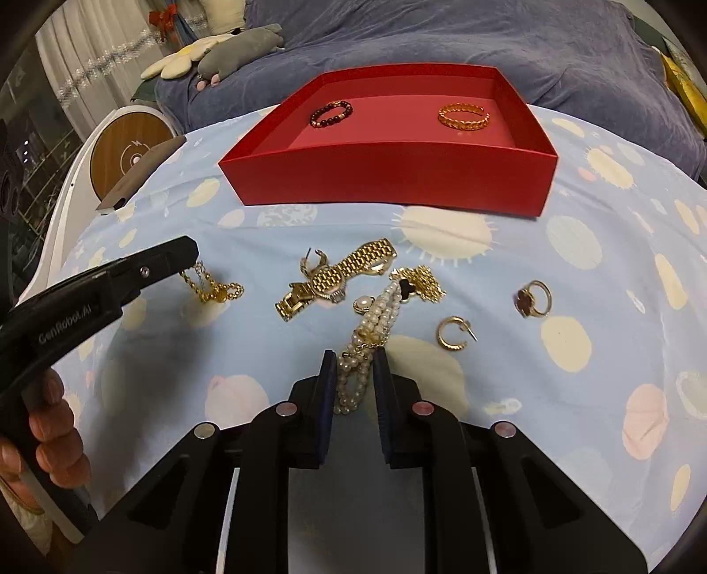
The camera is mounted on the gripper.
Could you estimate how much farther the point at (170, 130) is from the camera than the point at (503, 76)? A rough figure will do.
0.66 metres.
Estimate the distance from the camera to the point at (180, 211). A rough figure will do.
0.25 metres.
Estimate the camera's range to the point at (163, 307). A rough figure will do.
0.18 metres.
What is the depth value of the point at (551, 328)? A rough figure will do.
0.12 metres.
